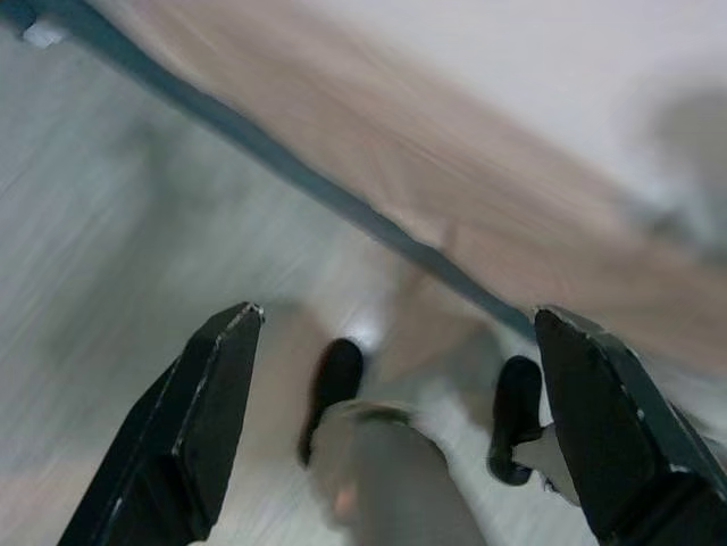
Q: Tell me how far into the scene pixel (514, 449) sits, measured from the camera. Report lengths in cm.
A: 65 cm.
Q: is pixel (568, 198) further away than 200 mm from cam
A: Yes.
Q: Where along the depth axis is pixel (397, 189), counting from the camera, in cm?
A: 35 cm.
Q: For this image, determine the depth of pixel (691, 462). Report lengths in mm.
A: 65 mm.
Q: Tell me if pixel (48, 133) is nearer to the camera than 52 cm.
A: No.
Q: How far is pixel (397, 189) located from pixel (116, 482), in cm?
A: 30 cm.
